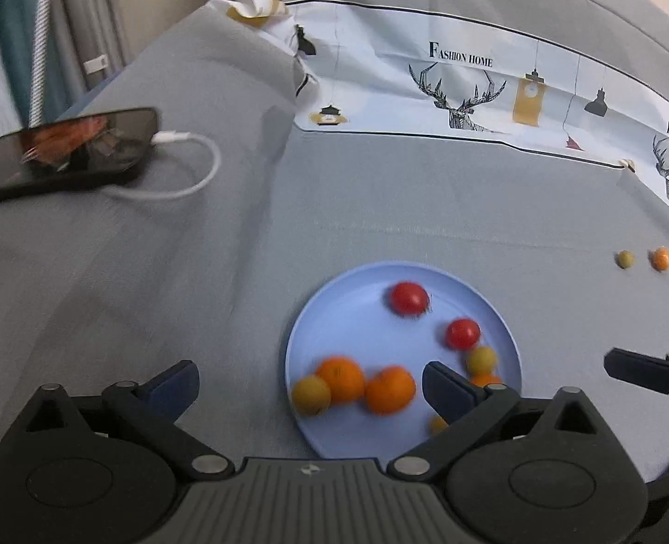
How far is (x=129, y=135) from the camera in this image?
182 millimetres

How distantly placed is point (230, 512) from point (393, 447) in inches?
8.71

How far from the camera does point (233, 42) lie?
0.30m

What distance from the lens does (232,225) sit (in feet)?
0.89

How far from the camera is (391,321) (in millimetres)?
301

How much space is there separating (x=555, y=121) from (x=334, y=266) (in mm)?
593

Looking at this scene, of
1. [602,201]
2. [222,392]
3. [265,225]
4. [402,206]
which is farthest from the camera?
[602,201]

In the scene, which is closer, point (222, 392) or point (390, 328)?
point (222, 392)

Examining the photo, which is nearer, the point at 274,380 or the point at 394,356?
the point at 274,380

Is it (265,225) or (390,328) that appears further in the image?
(265,225)

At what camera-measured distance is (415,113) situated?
1.811ft

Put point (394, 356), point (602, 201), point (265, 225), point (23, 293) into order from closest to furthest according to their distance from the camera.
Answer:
point (23, 293) < point (394, 356) < point (265, 225) < point (602, 201)

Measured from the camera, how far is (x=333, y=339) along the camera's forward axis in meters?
0.28

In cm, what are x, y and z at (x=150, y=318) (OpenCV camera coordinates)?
(-10.7, 2.7, 18.0)

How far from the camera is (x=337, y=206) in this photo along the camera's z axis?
0.40 meters

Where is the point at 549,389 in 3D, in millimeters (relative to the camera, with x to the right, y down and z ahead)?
(212, 112, 275)

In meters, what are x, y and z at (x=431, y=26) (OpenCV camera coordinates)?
(0.174, -0.421, 0.465)

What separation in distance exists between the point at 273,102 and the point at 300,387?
30.1cm

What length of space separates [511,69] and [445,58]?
13.4cm

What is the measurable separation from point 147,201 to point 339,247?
208mm

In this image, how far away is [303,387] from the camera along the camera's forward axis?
23.2 cm

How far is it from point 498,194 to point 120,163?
0.45m

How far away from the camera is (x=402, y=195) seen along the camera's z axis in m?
0.42
